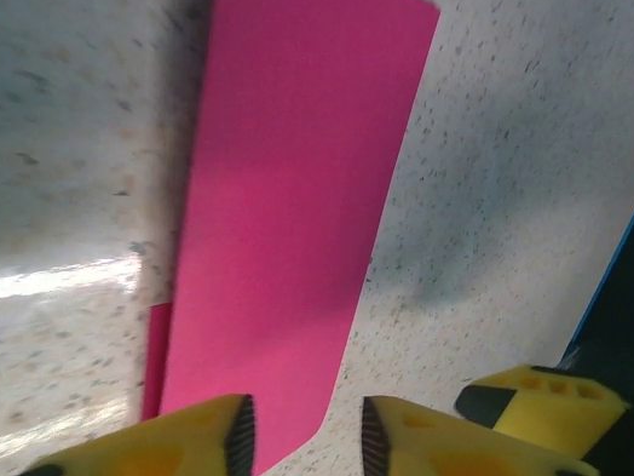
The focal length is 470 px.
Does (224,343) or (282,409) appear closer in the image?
(224,343)

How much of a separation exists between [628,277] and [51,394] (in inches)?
25.48

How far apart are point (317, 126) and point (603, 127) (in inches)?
11.03

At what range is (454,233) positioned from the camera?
0.794 ft

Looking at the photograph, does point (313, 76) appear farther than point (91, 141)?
Yes

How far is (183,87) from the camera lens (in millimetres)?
110

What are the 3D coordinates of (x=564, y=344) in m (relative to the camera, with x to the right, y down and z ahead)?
(0.303, 0.131, 0.582)

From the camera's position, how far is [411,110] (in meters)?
0.175

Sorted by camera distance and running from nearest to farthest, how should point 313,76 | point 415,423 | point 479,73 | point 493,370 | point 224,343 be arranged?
point 415,423
point 313,76
point 224,343
point 479,73
point 493,370

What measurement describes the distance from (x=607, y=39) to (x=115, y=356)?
30.4 cm

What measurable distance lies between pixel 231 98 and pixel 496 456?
0.319ft

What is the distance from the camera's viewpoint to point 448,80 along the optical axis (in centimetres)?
18.3

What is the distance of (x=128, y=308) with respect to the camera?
4.93 inches

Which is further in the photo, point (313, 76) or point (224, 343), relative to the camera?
point (224, 343)

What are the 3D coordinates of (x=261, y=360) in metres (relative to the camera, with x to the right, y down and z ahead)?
(-0.021, 0.045, 0.174)

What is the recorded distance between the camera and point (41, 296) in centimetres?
10.7

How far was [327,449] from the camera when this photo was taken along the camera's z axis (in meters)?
0.246

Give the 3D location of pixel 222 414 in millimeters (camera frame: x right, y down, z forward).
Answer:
(-16, 30, 78)

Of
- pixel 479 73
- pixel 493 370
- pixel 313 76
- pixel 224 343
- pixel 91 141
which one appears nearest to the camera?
pixel 91 141

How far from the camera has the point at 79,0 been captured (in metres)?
0.088

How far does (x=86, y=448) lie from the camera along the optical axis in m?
0.067

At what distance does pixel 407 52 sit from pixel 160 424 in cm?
13.7

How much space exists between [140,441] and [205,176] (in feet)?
0.236
